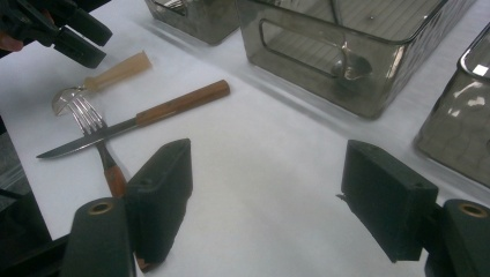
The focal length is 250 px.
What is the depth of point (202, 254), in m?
0.173
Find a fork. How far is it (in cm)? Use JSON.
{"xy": [90, 122], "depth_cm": 26.7}
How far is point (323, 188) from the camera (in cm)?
18.4
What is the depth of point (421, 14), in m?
0.272
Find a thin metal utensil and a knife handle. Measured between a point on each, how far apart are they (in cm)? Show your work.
Thin metal utensil: pixel (136, 64), depth: about 30.1 cm
Knife handle: pixel (213, 91), depth: about 25.0 cm
Gap in the image plane: about 10.7 cm
Depth gap = 30.1 - 25.0 = 5.1 cm
Total distance = sqrt(gap in the image plane^2 + depth gap^2) = sqrt(10.7^2 + 5.1^2) = 11.9 cm
